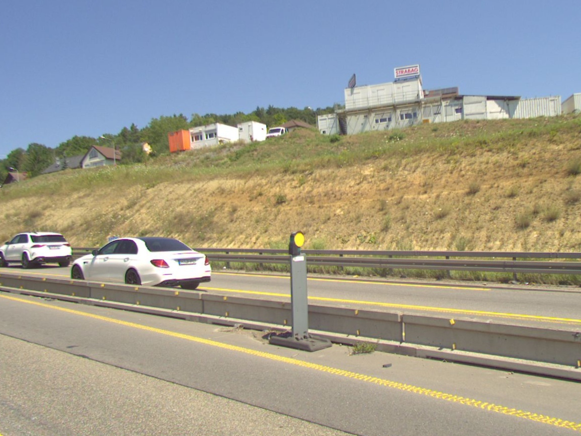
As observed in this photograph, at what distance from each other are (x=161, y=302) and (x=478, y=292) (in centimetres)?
758

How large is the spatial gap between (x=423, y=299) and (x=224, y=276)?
502cm

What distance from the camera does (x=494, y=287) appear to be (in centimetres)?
1259

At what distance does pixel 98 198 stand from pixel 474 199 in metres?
39.1

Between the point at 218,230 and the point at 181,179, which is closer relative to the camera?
the point at 218,230

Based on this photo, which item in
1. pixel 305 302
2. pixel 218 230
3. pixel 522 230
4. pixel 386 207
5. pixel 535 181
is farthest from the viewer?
pixel 218 230

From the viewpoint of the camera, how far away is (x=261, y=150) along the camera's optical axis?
54.4 metres

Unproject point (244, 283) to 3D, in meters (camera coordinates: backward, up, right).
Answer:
(-16.15, -2.04, -1.46)

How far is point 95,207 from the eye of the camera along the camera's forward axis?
157 ft

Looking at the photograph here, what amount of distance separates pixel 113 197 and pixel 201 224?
62.3 ft

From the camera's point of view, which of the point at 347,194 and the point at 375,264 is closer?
the point at 375,264

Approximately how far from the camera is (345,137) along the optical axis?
6109 cm

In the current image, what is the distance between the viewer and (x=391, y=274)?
15850 millimetres

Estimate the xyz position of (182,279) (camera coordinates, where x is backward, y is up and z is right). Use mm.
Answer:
(-12005, -1418, -2523)

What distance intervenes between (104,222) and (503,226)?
32687mm

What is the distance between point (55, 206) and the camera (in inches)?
2173

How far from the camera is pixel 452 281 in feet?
46.9

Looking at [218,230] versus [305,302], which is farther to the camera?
[218,230]

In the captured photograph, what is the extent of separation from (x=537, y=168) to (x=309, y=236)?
1096 centimetres

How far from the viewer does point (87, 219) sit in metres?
45.0

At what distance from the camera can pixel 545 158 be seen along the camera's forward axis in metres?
21.6

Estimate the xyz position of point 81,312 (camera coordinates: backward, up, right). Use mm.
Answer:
(-10482, -1851, -4169)

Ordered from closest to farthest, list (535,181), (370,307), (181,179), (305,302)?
(370,307) → (305,302) → (535,181) → (181,179)
